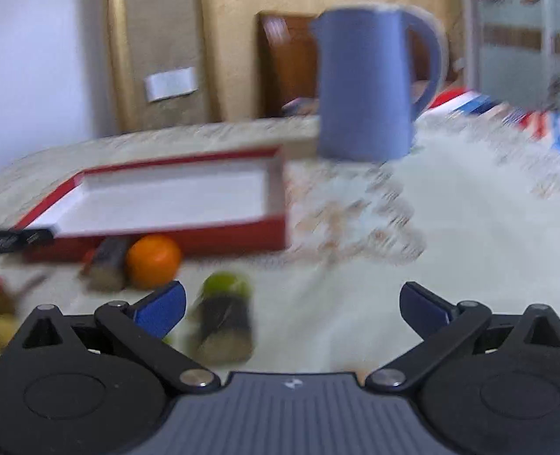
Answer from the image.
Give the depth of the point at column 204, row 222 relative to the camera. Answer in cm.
33.6 centimeters
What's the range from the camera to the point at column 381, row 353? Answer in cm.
17.9 centimeters
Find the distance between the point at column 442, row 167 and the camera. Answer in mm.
420 millimeters
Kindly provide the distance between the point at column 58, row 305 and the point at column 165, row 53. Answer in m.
1.035 meters
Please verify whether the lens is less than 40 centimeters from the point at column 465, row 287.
yes
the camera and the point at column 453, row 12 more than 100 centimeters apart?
yes
